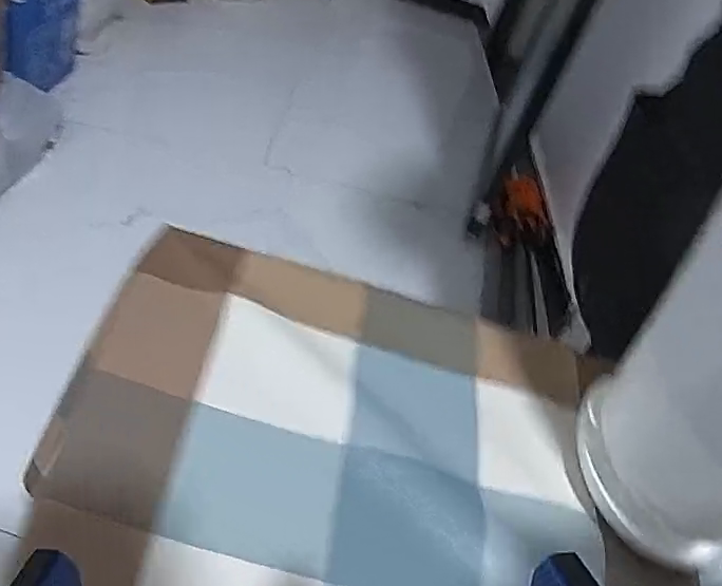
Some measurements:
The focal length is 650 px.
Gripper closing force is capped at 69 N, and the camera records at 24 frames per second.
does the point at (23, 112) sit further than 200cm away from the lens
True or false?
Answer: False.
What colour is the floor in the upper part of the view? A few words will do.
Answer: Pale greyish white
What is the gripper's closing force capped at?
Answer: The gripper's closing force is capped at 69 N.
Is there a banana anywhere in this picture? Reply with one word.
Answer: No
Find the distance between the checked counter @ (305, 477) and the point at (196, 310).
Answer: 9.4cm.
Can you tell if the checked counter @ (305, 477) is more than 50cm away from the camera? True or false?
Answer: False.
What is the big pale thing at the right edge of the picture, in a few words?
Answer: A white rounded object with a rim
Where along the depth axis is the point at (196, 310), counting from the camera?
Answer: 28.8cm.
